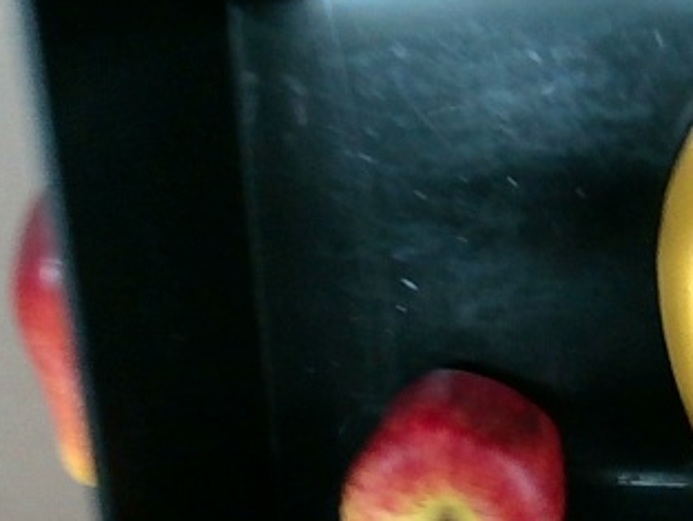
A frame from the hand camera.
Operator: Determine whether the surface at (472, 333) is positioned farther from the camera than the surface at (539, 484).
Robot: Yes.
Operator: need distance the surface at (616, 502) to the surface at (200, 378)
Robot: 152 mm.
Operator: Find the depth of the surface at (616, 502).
Robot: 297 mm.
Operator: Camera distance of the surface at (49, 67)?
Robot: 206 mm.
Operator: what depth is the surface at (512, 74) at
Robot: 271 mm.
